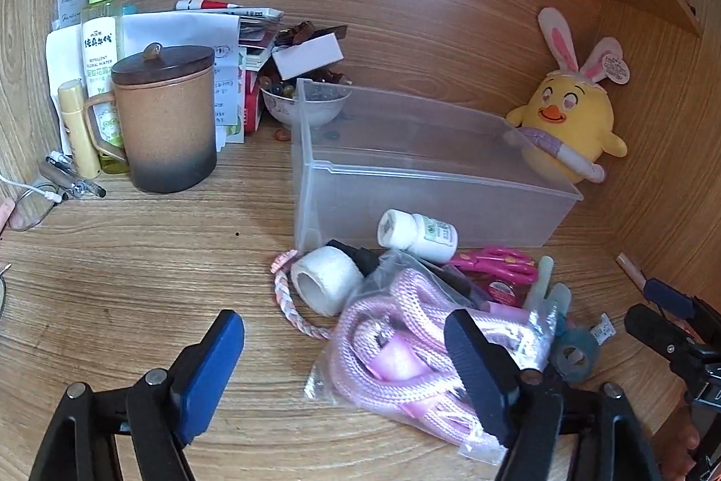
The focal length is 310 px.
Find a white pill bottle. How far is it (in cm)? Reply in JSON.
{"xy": [418, 235], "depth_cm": 19.7}
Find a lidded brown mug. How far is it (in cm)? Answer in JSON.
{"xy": [163, 118], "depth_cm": 19.2}
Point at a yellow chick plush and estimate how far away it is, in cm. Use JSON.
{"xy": [572, 118], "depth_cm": 31.8}
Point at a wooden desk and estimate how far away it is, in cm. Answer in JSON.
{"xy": [143, 260], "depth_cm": 18.9}
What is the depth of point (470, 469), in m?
0.126
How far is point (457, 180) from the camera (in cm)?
19.2
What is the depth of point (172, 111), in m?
0.192
